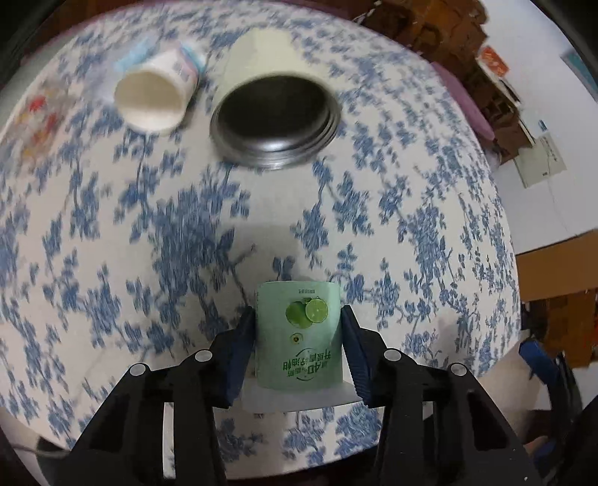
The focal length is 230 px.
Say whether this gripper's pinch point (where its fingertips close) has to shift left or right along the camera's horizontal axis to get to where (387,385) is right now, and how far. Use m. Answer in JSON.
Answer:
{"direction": "right", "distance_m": 0.031}

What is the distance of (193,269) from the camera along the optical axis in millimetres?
147

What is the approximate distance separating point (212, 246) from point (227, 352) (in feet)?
0.302

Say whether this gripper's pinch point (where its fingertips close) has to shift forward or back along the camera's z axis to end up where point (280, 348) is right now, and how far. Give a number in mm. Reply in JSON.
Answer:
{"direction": "back", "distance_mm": 31}

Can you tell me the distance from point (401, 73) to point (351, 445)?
59.2 cm

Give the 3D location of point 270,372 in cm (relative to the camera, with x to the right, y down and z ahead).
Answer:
(-1.3, 5.6, 9.7)

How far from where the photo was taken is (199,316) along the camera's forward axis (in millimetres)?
142

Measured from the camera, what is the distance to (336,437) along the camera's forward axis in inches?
5.84

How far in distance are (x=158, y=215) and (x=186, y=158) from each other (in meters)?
0.053

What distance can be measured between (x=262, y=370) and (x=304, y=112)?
17.8 cm

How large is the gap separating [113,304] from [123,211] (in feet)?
0.232

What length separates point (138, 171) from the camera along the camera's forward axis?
146mm

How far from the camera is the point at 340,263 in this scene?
0.602 ft

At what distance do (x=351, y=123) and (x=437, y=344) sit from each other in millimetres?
263

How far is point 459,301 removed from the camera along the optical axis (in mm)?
225

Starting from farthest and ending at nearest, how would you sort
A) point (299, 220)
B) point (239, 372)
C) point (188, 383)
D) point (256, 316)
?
point (299, 220)
point (256, 316)
point (239, 372)
point (188, 383)

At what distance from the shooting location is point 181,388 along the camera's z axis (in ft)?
0.189

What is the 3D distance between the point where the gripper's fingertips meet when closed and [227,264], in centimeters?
6.3

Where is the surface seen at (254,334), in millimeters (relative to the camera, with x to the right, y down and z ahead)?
(-22, 39, 107)

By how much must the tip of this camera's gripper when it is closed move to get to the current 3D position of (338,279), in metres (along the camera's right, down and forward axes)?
(0.032, -0.015, 0.049)

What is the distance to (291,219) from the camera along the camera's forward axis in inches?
7.01

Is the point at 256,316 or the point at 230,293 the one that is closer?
the point at 256,316

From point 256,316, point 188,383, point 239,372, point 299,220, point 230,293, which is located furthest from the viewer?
point 299,220

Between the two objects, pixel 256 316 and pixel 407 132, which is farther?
pixel 407 132

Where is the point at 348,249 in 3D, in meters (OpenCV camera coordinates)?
(0.041, -0.004, 0.188)

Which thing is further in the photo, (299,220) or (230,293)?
(299,220)

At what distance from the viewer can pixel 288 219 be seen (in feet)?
0.581
